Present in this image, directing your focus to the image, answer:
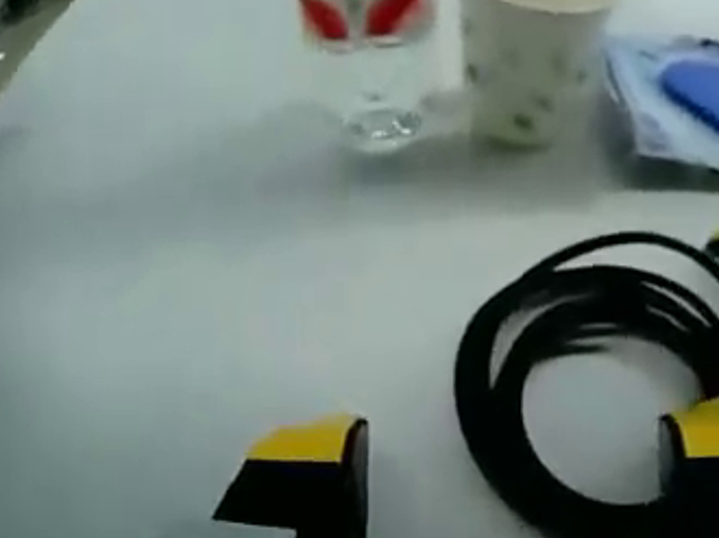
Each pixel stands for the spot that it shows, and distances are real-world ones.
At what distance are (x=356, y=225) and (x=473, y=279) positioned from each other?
0.054 m

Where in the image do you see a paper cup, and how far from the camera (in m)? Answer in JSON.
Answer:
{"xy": [532, 38], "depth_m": 0.139}

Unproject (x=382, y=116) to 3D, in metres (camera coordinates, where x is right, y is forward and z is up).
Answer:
(0.008, 0.191, 0.064)

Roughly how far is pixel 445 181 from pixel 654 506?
0.153m

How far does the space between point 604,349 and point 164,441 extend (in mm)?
169

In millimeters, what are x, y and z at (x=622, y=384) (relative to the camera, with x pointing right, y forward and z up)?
(89, 140, -43)

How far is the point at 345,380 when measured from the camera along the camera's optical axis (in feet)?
0.526

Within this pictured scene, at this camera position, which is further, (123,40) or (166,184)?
(123,40)

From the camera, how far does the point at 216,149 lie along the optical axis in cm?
22.9

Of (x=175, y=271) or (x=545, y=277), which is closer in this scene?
(x=545, y=277)

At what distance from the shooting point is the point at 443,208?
0.189 m

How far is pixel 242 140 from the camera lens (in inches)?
9.03

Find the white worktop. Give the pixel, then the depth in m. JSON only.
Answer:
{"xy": [149, 255], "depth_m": 0.203}

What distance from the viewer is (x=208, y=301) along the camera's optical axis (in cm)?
18.6

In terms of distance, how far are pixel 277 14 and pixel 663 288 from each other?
30.0 cm

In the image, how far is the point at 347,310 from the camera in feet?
0.569

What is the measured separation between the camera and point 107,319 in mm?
190

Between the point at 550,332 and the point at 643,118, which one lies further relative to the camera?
the point at 643,118

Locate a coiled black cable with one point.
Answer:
[606, 386]

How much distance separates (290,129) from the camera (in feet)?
0.746
